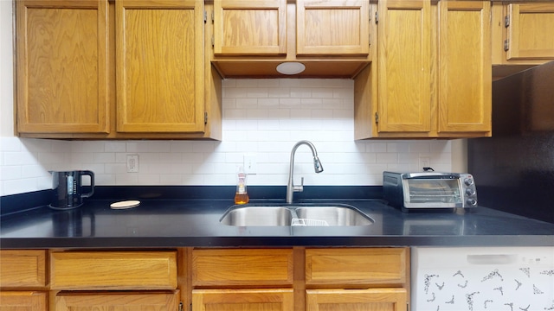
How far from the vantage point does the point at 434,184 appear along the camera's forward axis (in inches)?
50.4

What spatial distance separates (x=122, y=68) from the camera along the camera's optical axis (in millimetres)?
1209

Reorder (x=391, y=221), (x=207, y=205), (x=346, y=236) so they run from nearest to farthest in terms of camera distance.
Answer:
(x=346, y=236), (x=391, y=221), (x=207, y=205)

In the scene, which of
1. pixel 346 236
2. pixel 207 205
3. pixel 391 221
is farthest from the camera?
pixel 207 205

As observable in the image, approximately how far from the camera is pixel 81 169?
1536 millimetres

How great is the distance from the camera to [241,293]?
905 millimetres

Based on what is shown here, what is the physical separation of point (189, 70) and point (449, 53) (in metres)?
1.36

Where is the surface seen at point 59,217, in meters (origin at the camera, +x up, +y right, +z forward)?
(-0.30, -1.06, 1.16)

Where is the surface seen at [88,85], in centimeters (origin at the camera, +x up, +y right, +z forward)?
(36, -97, 122)

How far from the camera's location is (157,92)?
122 centimetres

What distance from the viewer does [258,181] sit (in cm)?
157

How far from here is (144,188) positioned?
5.06 feet

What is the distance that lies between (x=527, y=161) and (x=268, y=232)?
130 centimetres

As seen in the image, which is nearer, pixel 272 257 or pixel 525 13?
pixel 272 257

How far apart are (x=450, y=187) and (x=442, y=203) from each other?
11 centimetres

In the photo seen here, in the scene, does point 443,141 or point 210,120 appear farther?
point 443,141

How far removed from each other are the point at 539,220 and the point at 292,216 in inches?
45.2

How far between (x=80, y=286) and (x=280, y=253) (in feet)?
2.49

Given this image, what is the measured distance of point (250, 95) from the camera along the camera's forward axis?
157 cm

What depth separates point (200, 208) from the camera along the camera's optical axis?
1.34 meters

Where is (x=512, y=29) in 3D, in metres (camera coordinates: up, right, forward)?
(0.66, 1.23, 1.24)

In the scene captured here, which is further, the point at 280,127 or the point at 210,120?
the point at 280,127

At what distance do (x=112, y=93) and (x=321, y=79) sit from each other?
1.21 metres
